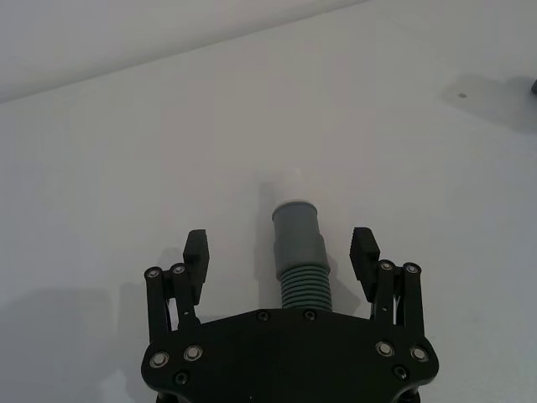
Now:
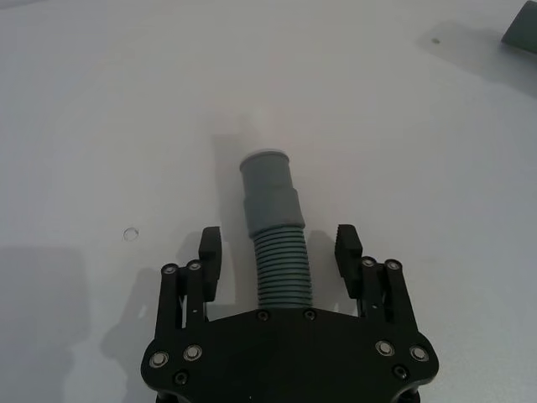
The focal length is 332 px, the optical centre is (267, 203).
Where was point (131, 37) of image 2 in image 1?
[174, 109]
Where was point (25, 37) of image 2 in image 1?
[86, 115]
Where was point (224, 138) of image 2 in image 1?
[260, 201]
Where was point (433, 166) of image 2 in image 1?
[467, 224]
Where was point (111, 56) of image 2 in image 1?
[157, 128]
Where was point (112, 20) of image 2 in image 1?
[159, 95]
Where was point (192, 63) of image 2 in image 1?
[229, 131]
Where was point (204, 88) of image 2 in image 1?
[240, 154]
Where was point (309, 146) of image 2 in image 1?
[341, 207]
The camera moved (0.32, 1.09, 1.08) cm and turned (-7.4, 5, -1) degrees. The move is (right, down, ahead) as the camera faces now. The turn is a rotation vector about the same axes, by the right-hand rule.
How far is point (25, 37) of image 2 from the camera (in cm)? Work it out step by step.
Same point in image 1: (86, 115)
Lens distortion: small
Corrected for the turn = (86, 115) rotated by (7.4, -5, 1) degrees = (39, 57)
Parallax in y = 57 - 37 = 20 px
Pixels from centre = 57 - 203 = -146 px
Depth = (focal length * move down - pixels from centre * move ahead) / parallax = (332 * 1.09 - (-146) * 1.08) / 20 = (361.88 - (-157.68)) / 20 = 519.56 / 20 = 26.0 cm
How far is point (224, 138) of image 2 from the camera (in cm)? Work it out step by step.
Same point in image 1: (260, 201)
Lens distortion: small
Corrected for the turn = (260, 201) rotated by (7.4, -5, 1) degrees = (231, 157)
Parallax in y = 157 - 138 = 19 px
Pixels from centre = 157 - 203 = -46 px
Depth = (focal length * move down - pixels from centre * move ahead) / parallax = (332 * 1.09 - (-46) * 1.08) / 19 = (361.88 - (-49.68)) / 19 = 411.56 / 19 = 21.7 cm
